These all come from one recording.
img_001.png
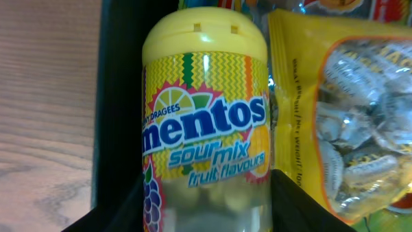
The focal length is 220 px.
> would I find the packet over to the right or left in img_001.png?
right
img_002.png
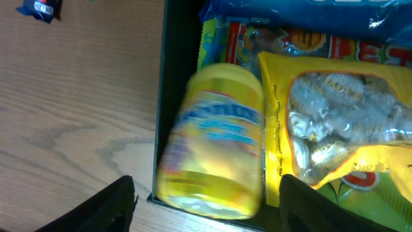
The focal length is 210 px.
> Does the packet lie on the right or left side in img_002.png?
left
